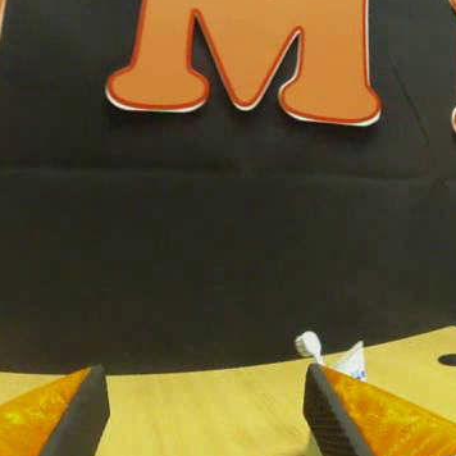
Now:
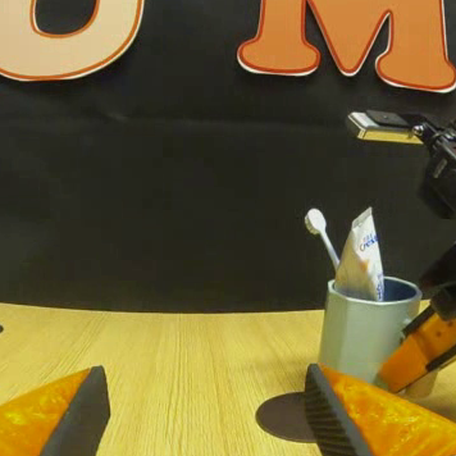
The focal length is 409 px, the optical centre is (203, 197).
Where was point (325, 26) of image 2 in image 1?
[218, 48]
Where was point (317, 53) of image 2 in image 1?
[205, 82]
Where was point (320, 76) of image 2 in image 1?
[209, 111]
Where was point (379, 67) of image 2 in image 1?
[284, 97]
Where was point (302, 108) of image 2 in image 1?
[187, 151]
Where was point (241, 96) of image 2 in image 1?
[114, 138]
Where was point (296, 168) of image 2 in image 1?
[179, 221]
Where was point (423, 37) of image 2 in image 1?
[340, 60]
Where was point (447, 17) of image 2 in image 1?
[371, 34]
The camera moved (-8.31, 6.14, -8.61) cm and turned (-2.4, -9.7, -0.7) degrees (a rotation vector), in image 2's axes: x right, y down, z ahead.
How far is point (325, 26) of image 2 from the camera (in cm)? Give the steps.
Same point in image 1: (218, 48)
Lens distortion: too large to triangulate
Depth ≈ 55.0 cm
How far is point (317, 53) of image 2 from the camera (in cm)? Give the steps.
Same point in image 1: (205, 82)
Lens distortion: too large to triangulate
Depth ≈ 55.7 cm
